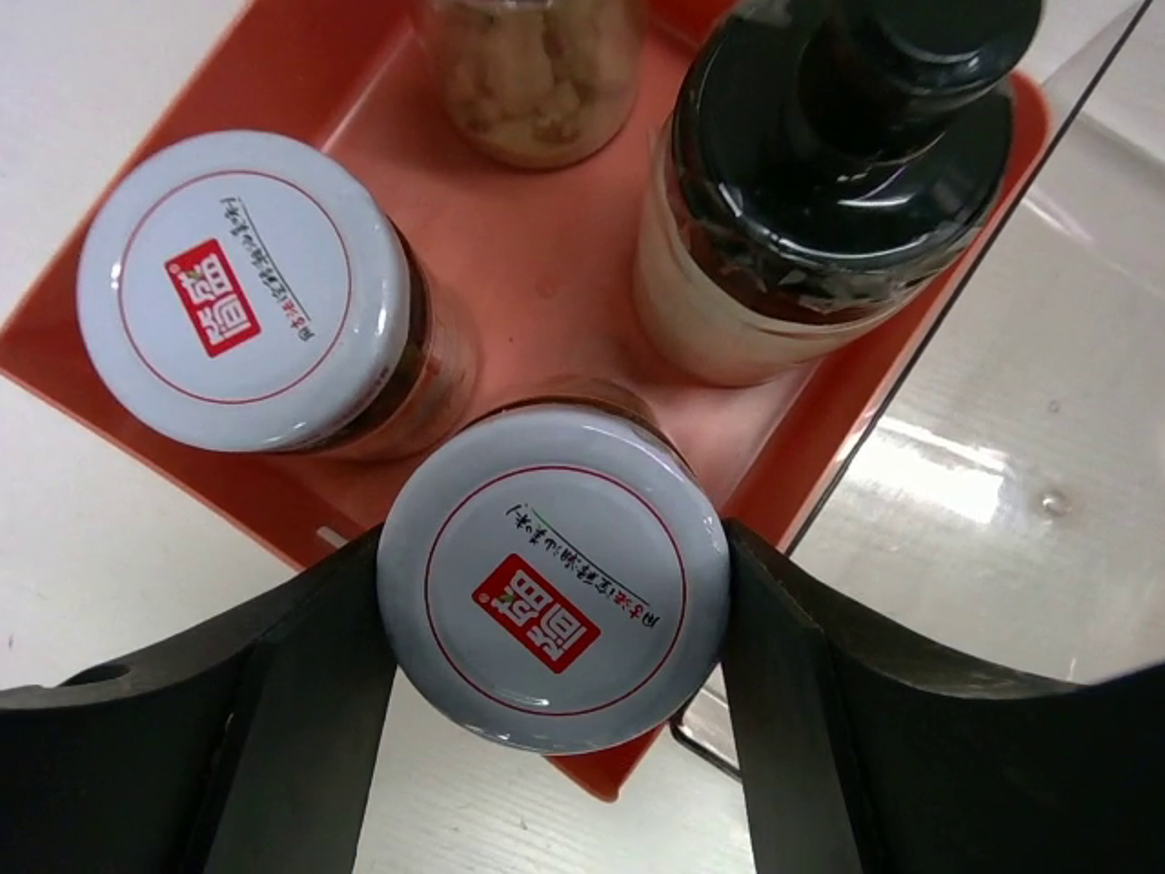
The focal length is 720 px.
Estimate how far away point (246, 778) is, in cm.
7.7
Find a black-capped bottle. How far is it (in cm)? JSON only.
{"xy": [838, 173], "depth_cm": 11.2}
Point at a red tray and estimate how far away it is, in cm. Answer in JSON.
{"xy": [537, 228], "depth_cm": 23.0}
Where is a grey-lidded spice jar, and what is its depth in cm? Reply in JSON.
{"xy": [547, 565], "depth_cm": 11.8}
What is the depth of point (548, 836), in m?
0.223
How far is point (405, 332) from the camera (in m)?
0.141
